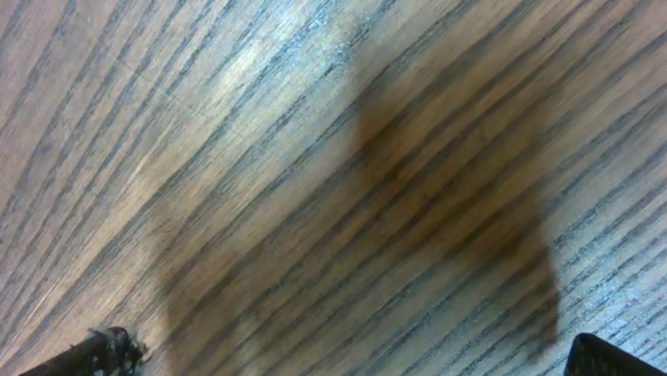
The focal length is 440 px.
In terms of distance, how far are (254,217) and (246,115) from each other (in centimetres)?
2.4

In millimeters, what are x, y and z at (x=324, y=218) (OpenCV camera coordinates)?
(-2, 7, 102)

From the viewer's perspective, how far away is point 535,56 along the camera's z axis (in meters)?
0.085

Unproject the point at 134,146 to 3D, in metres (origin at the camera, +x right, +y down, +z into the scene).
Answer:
(-0.047, -0.010, 0.105)

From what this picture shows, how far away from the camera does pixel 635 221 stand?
0.296 feet

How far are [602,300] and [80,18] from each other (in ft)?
0.439

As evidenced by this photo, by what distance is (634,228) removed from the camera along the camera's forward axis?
9.0 centimetres

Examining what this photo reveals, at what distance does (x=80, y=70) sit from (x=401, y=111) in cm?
7.4

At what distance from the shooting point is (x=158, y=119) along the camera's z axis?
0.102 metres

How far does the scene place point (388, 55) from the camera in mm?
90

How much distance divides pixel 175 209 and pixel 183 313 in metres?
0.029

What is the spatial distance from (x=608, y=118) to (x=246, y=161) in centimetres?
7.8

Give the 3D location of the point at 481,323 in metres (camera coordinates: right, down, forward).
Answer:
(0.036, 0.033, 0.102)

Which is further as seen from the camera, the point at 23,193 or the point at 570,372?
the point at 23,193

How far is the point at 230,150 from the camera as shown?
3.98 inches

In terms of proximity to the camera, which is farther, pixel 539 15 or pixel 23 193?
pixel 23 193

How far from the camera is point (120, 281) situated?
0.378 ft

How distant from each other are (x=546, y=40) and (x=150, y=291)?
11.0 centimetres

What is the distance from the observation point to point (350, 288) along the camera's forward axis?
4.13 inches

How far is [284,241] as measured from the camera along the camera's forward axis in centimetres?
10.5

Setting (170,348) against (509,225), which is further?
(170,348)
